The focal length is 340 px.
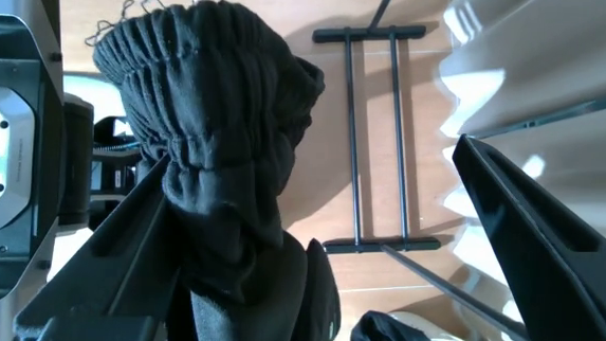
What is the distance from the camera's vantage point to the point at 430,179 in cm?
119.8

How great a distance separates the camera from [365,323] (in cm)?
92.6

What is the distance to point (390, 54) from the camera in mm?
1210

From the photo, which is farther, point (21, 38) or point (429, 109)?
point (429, 109)

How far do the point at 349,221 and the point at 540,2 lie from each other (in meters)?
0.80

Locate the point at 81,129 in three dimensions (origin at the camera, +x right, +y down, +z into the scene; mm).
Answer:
(-299, -55, 459)

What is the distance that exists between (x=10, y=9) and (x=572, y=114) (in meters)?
0.84

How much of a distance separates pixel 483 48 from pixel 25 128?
1017mm

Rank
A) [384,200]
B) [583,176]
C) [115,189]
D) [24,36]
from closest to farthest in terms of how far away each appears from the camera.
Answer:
[24,36], [583,176], [115,189], [384,200]

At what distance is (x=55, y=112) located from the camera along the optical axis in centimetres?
38.3

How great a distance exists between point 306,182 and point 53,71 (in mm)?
883

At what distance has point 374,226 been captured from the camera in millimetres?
1191

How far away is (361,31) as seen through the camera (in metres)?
1.19

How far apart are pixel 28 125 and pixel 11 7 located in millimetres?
115

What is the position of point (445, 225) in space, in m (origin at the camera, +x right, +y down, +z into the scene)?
(0.499, 0.190, 1.190)

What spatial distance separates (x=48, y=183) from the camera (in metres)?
0.37

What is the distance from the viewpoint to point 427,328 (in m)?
0.96

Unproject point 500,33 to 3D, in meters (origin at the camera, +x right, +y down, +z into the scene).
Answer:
(0.499, -0.346, 0.843)

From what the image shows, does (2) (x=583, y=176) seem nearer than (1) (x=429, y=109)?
Yes

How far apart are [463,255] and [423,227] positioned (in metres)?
0.15

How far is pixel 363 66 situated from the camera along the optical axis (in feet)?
3.97

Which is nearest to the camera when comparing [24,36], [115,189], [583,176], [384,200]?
[24,36]

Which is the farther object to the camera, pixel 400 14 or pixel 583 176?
pixel 400 14
